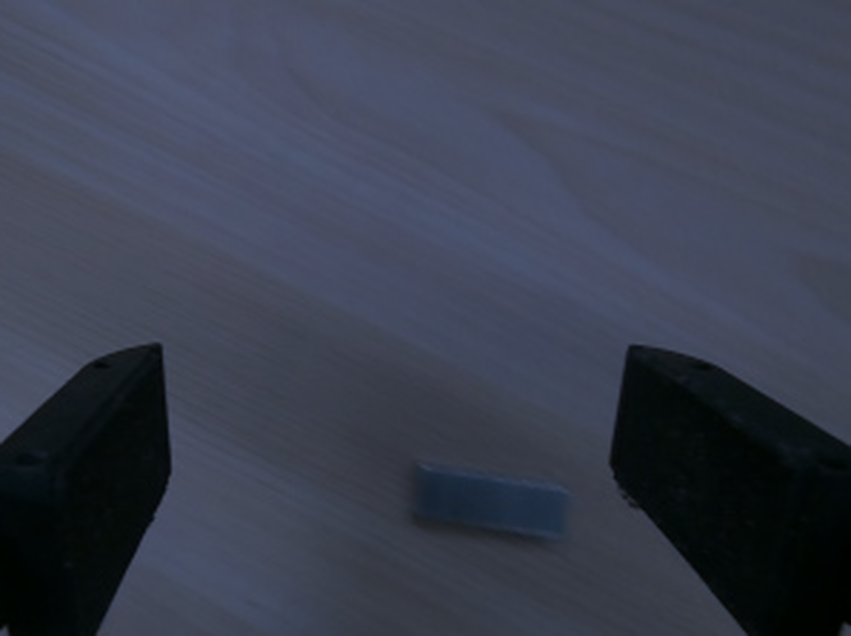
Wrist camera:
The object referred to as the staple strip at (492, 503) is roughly 37 mm long.
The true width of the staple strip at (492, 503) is 13 mm.
